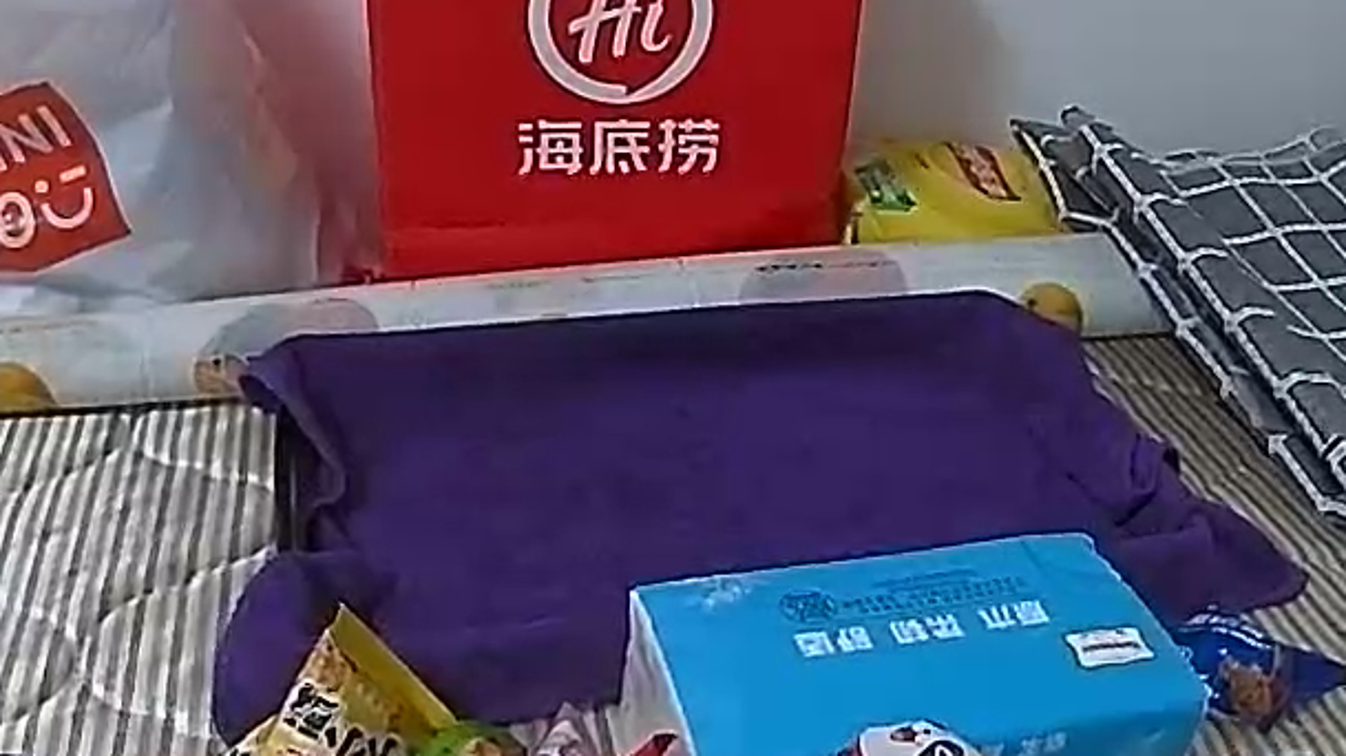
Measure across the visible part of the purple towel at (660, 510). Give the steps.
Actual size ≈ 33.9 cm
Edges: (287, 538), (1177, 473)
Size in pixels = √((1177 − 287)² + (538 − 473)²) = 892 px
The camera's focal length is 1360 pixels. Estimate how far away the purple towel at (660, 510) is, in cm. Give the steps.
Depth = focal length × actual size ÷ size in pixels = 1360 × 33.9 ÷ 892 = 51.7 cm
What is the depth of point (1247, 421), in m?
0.589
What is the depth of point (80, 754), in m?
0.402
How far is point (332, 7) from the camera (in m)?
0.679
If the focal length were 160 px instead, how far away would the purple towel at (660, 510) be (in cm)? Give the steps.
Depth = focal length × actual size ÷ size in pixels = 160 × 33.9 ÷ 892 = 6.1 cm
